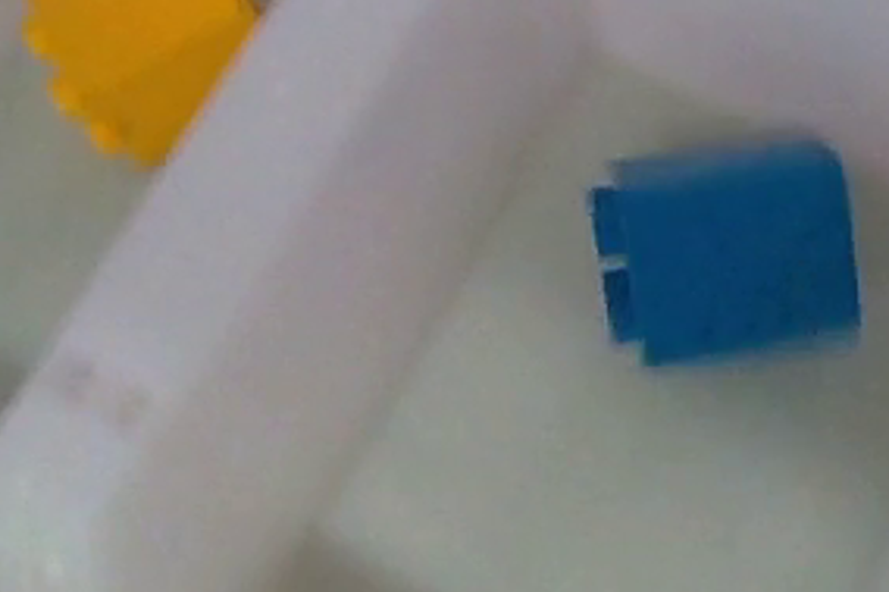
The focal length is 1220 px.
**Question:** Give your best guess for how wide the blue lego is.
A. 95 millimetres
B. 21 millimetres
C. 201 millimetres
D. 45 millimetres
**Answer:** D.

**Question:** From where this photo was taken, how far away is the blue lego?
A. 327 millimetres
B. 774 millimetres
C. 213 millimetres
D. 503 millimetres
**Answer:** C.

